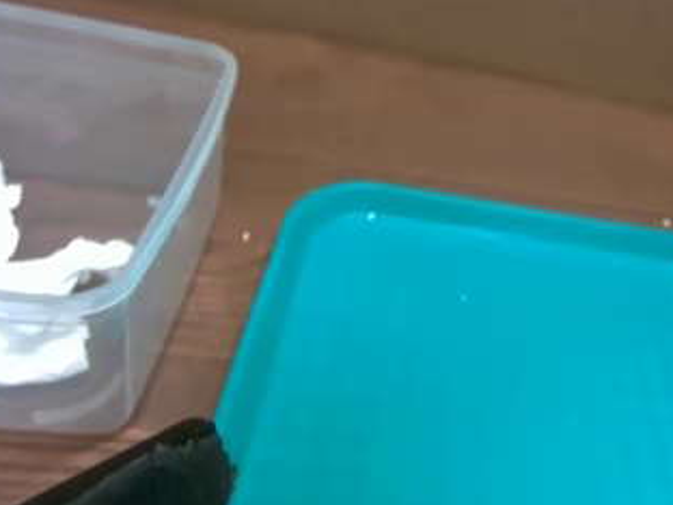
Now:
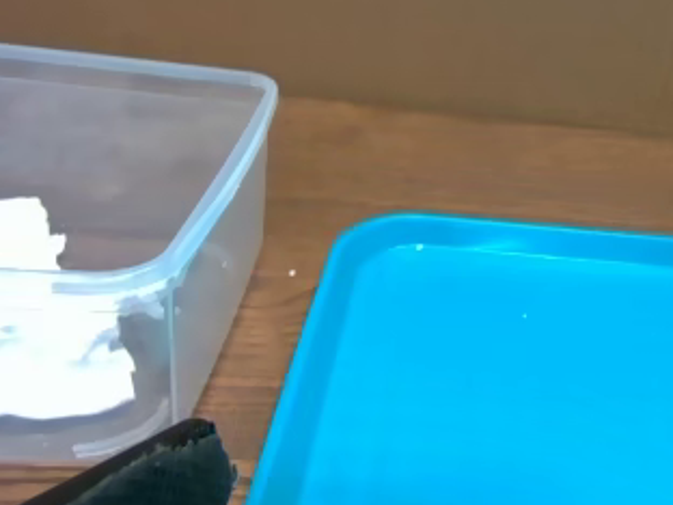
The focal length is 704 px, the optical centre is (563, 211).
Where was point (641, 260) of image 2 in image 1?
[583, 242]
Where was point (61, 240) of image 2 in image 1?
[16, 192]
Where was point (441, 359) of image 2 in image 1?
[382, 338]
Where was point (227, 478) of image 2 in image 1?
on the gripper
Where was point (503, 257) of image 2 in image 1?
[451, 231]
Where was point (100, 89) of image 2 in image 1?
[55, 47]
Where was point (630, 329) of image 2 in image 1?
[562, 316]
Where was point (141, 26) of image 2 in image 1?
out of view
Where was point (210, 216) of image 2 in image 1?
[166, 227]
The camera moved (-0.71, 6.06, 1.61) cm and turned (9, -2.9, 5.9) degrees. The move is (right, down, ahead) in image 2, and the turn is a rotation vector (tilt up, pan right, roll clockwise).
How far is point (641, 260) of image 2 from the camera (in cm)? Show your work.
Match in image 1: (583, 242)
Lens distortion: small
Corrected for the turn = (583, 242) rotated by (-9, 2.9, -5.9) degrees = (628, 350)
Parallax in y = 350 − 260 = 90 px
Pixels from centre = 350 − 211 = 139 px
Depth = (focal length × move down − pixels from centre × move ahead) / parallax = (704 × 6.06 − 139 × 1.61) / 90 = (4266.24 − 223.79) / 90 = 4042.45 / 90 = 44.9 cm
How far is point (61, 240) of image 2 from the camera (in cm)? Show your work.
Match in image 1: (16, 192)
Lens distortion: too large to triangulate
Depth by eye ≈ 35.9 cm
